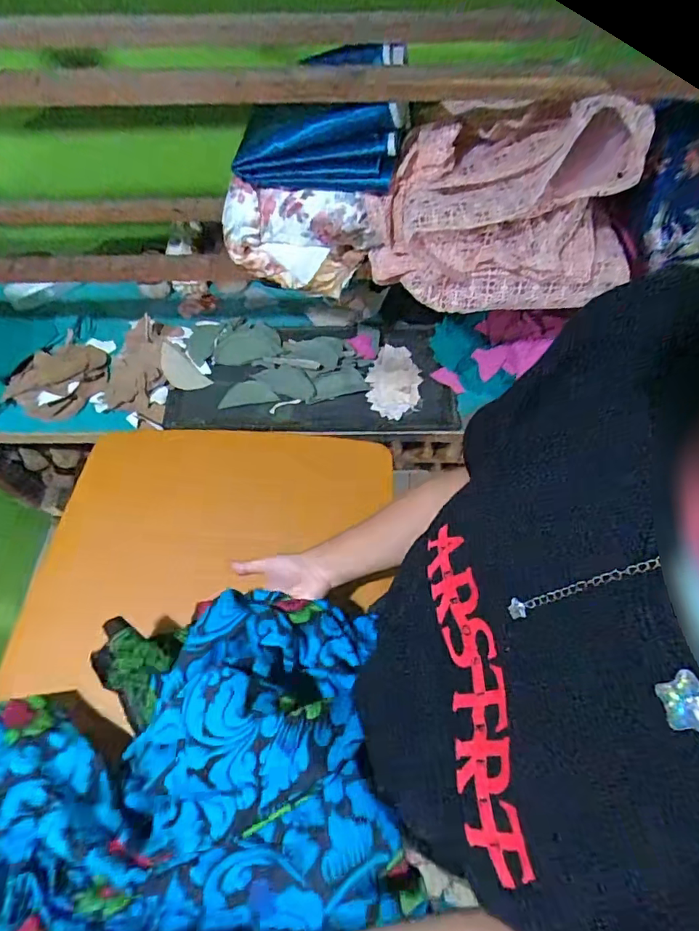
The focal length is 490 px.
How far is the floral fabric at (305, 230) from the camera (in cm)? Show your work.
Edges: (221, 218), (385, 239)
True size ≈ 22.7 cm
Size in pixels = √((385 − 221)² + (239 − 218)²) = 165 px
Depth = focal length × true size / size in pixels = 490 × 22.7 / 165 = 67.4 cm
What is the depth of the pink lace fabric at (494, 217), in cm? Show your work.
Edges: (368, 260), (628, 262)
True size ≈ 32.4 cm
Size in pixels = √((628 − 368)² + (262 − 260)²) = 260 px
Depth = focal length × true size / size in pixels = 490 × 32.4 / 260 = 61.1 cm
